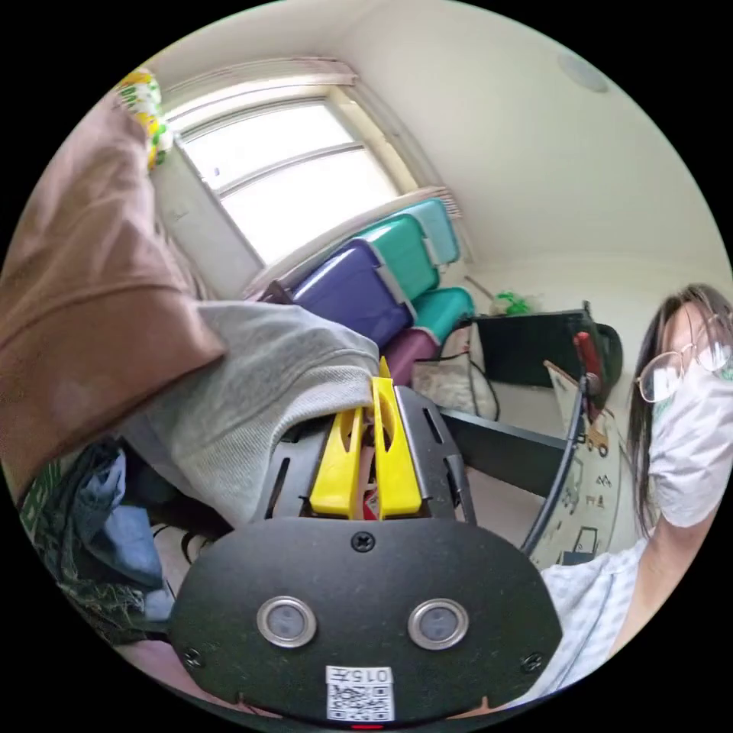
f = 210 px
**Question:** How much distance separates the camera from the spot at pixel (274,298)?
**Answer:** 57cm

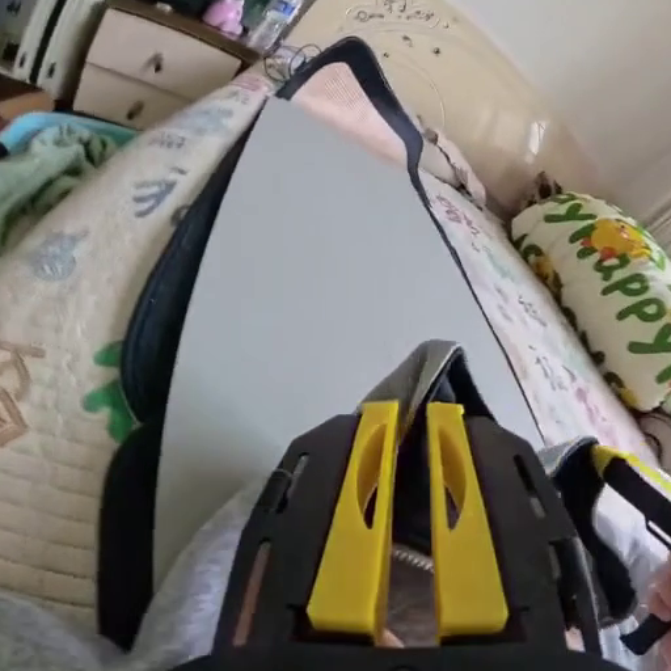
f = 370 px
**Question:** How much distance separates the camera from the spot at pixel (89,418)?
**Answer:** 19cm

